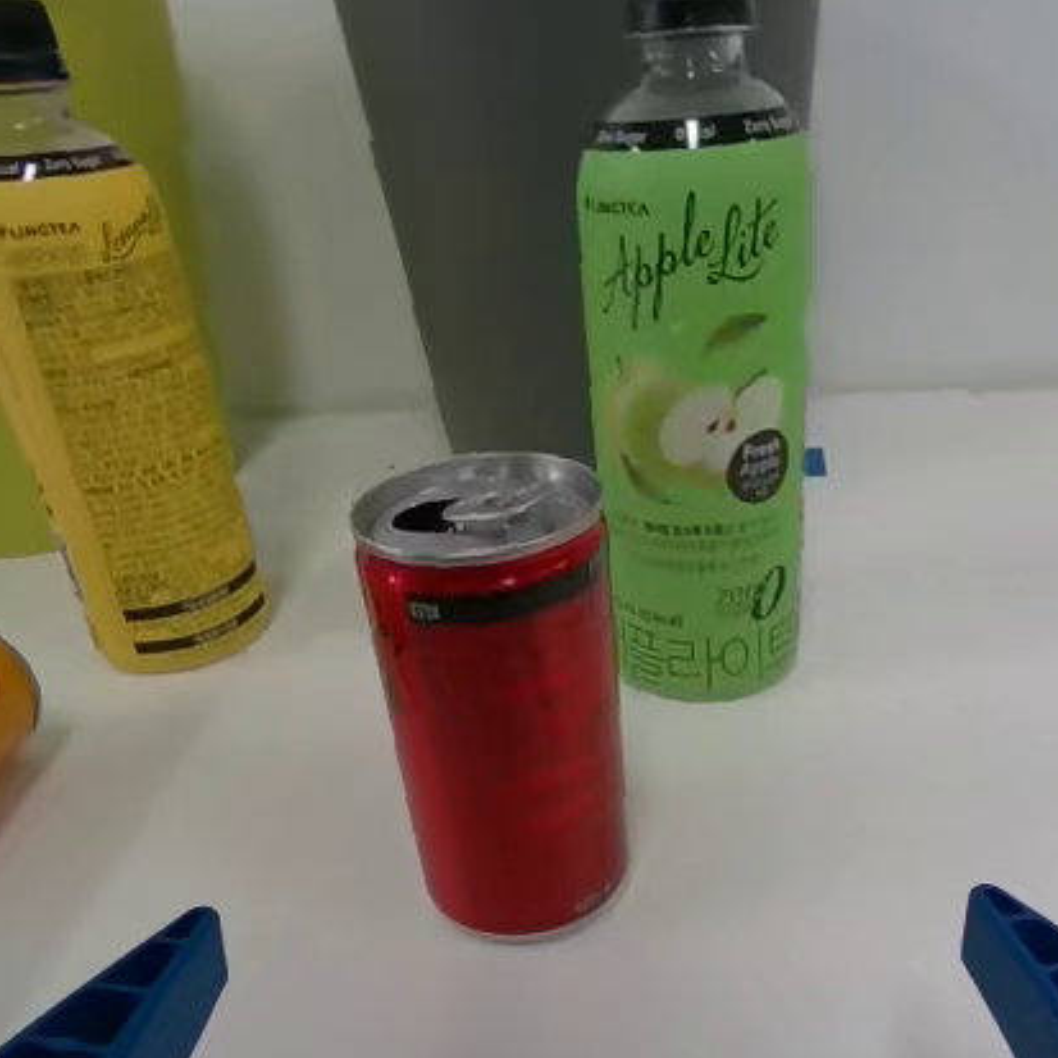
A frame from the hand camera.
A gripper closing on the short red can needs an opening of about 5 centimeters.
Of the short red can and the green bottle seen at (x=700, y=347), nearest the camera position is the short red can.
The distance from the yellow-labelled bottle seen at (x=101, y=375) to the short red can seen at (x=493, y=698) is 19 centimeters.
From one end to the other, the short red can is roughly 11 centimeters.
